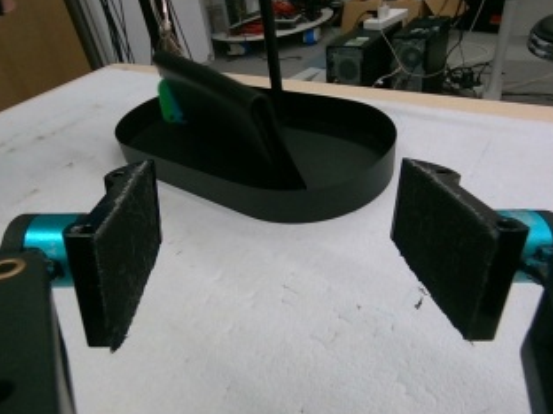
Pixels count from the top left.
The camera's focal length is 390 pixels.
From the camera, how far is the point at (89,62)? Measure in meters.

1.943 meters

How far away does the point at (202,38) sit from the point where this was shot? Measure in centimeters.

246.1 centimeters

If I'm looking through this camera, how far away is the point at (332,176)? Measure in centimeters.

32.6 centimeters

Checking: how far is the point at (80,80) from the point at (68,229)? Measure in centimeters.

74.2 centimeters

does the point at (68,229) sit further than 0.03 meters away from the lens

yes

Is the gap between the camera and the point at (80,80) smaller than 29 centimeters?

no

